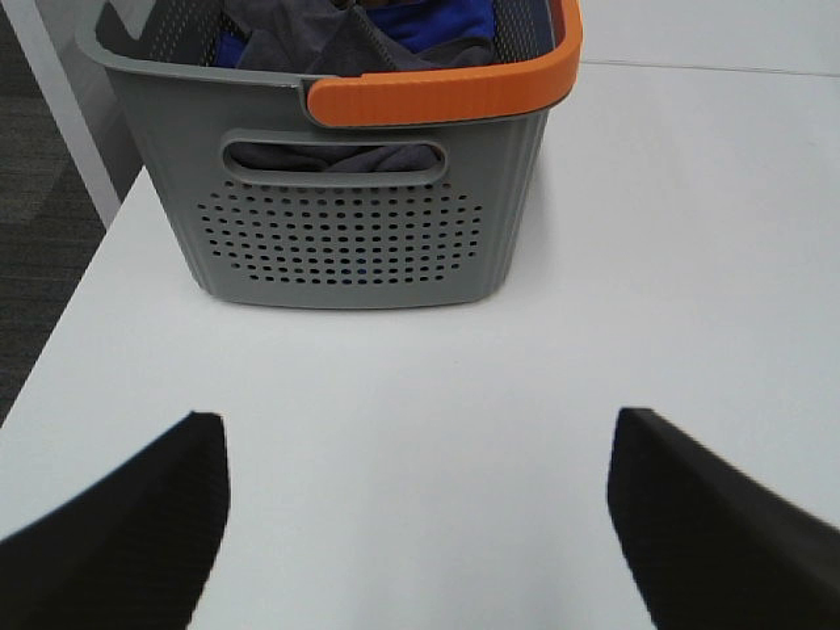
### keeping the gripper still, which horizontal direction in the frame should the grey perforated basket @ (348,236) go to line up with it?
Right

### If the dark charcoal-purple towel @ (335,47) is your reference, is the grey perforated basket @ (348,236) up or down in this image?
Down

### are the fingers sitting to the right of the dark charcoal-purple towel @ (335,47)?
Yes

